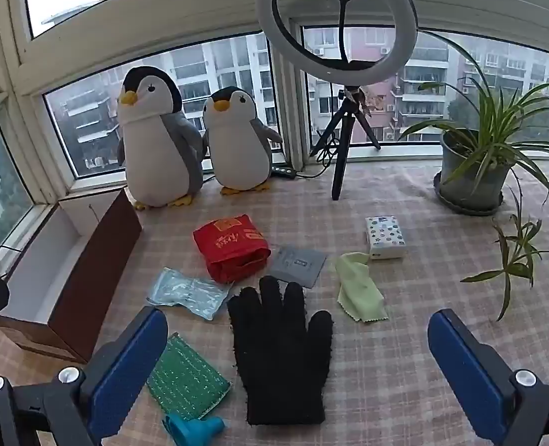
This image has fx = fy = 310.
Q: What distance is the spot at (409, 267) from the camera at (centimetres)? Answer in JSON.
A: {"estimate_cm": 43.3}
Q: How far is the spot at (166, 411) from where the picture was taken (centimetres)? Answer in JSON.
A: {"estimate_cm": 29.6}
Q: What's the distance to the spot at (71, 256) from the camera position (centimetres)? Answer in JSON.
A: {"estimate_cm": 56.2}
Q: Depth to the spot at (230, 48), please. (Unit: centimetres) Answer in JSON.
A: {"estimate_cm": 57.2}
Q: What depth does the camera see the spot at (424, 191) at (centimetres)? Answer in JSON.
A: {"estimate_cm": 56.6}
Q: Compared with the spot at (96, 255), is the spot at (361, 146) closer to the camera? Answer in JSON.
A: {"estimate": false}
